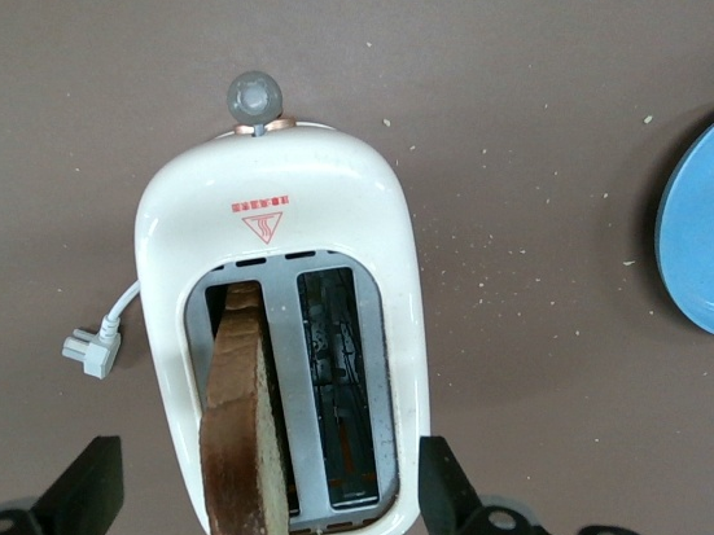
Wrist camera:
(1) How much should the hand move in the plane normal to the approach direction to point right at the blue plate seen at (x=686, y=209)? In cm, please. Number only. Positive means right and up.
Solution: [30.1, 7.9]
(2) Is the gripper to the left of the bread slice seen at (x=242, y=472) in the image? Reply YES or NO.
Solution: NO
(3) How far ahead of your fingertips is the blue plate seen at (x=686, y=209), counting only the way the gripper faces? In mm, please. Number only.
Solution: 223
